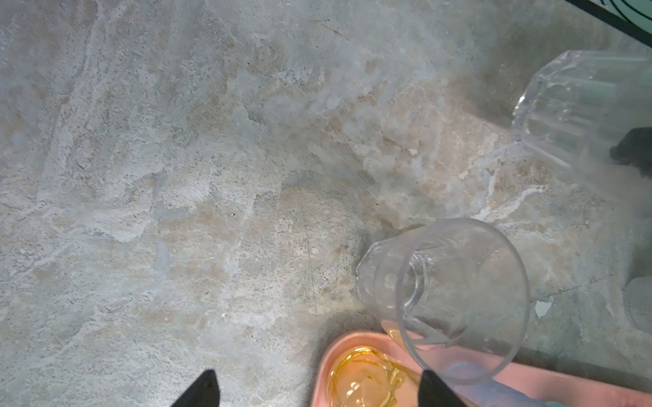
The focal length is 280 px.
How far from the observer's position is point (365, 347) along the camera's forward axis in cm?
21.8

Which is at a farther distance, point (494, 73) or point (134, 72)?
point (494, 73)

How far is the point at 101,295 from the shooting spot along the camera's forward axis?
0.618 ft

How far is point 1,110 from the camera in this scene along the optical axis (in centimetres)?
19.0

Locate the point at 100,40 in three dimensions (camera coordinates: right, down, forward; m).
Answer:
(-0.167, -0.113, 0.210)

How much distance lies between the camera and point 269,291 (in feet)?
0.705

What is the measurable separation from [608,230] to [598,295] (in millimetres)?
66

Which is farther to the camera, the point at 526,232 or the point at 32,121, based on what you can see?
the point at 526,232

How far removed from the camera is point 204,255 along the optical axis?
207mm

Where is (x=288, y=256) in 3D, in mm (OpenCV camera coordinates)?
(-31, 40, 222)

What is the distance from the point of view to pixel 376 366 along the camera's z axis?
220 mm

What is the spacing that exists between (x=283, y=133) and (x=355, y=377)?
0.633ft

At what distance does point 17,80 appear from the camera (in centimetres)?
19.4

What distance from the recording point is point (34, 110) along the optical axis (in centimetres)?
19.4

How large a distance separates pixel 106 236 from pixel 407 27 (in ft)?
0.991

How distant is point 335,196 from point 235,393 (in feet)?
0.531

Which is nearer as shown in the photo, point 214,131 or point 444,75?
point 214,131
